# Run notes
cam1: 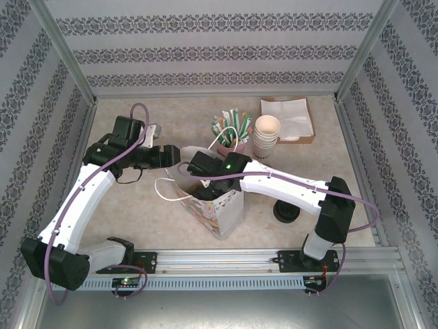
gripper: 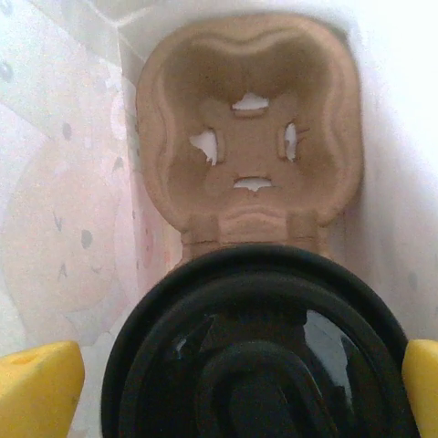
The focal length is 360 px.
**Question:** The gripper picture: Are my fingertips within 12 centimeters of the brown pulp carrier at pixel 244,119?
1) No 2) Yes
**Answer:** 1) No

